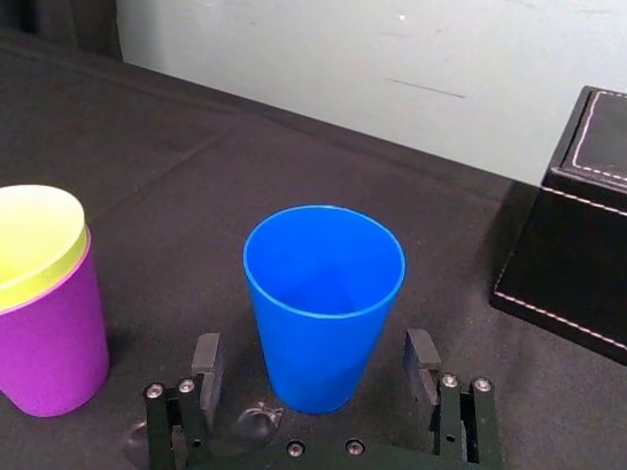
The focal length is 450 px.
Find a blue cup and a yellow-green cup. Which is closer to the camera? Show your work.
Blue cup: at (324, 267), depth ≈ 21.9 cm
Yellow-green cup: at (0, 246), depth ≈ 19.6 cm
Compare the depths: 19.6 < 21.9
Closer to the camera: yellow-green cup
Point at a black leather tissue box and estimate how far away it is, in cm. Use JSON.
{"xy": [572, 276], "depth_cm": 22.5}
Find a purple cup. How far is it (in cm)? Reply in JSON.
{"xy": [41, 349], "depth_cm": 17.2}
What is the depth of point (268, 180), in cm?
36.5
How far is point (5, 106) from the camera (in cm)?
46.7
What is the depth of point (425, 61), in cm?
61.9
